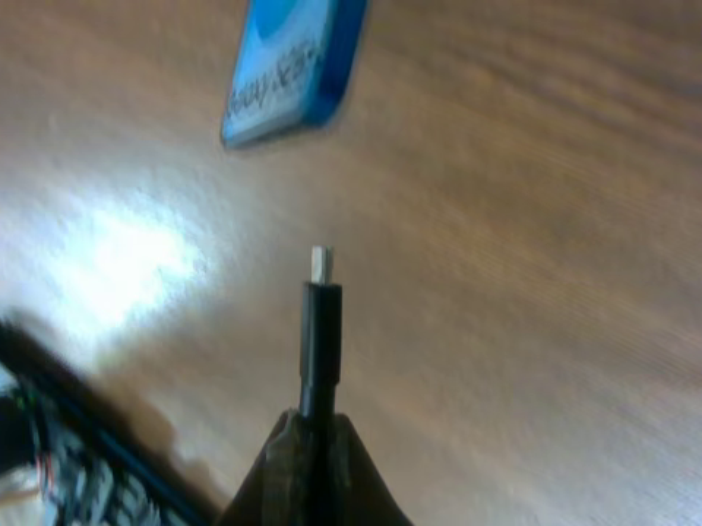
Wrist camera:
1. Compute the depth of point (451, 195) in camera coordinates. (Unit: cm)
24.5 cm
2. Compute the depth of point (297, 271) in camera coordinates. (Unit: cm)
28.4 cm
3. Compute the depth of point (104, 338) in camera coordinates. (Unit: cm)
35.5 cm
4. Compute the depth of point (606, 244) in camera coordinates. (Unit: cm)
22.1 cm
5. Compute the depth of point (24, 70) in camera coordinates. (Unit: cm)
36.3 cm
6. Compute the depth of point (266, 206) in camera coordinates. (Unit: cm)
28.8 cm
